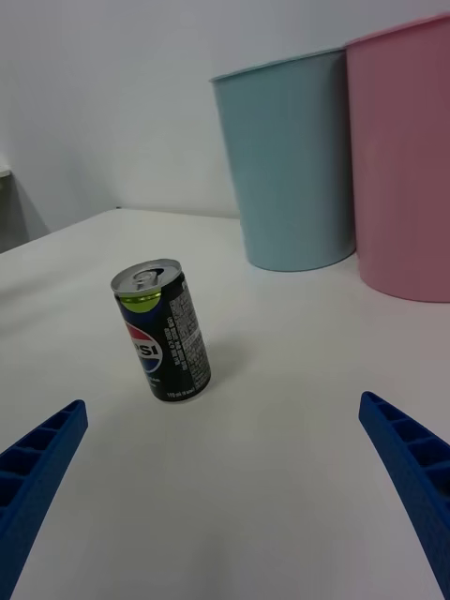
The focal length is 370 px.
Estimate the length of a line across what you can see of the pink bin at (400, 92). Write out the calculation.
Real span ≈ 21.6 cm
Endpoints: (398, 27), (398, 295)
Span in the image = 295 - 27 = 268 px
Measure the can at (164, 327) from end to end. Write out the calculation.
Real span ≈ 11.2 cm
Endpoints: (141, 263), (189, 397)
Span in the image = √((189 - 141)² + (397 - 263)²) = 142 px
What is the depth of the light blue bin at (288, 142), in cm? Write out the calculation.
Real span ≈ 21.7 cm
Endpoints: (277, 62), (318, 267)
Span in the image = √((318 - 277)² + (267 - 62)²) = 209 px
Depth = focal length · real span / span in the image = 370 · 21.7 / 209 = 38.4 cm
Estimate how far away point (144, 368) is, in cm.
28.7
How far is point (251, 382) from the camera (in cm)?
29.7
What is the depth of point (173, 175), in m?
0.757
